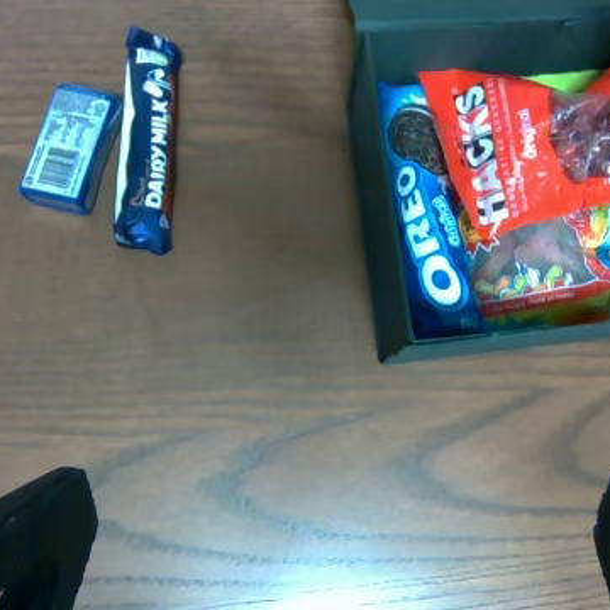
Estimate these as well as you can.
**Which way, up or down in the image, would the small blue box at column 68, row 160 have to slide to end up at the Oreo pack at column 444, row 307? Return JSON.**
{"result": "down"}

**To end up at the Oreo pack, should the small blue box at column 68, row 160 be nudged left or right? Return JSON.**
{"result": "right"}

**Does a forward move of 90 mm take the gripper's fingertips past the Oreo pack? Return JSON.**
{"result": false}

